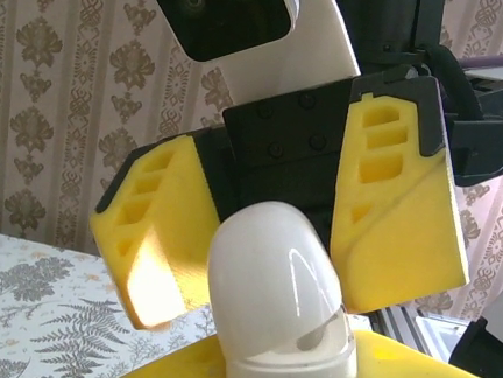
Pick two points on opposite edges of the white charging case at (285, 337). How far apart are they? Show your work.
True span: about 2.0 cm
Edge pixels: (222, 351), (349, 325)
Span in the image = sqrt((349 - 222)^2 + (351 - 325)^2) = 130 px
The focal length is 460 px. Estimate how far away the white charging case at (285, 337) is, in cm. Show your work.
Depth = focal length * true span / span in the image = 460 * 2.0 / 130 = 7.1 cm
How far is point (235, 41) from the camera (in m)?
0.153
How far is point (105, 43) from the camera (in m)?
0.673
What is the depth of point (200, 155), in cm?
15.4
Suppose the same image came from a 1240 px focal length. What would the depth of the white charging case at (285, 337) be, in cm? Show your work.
Depth = focal length * true span / span in the image = 1240 * 2.0 / 130 = 19.1 cm
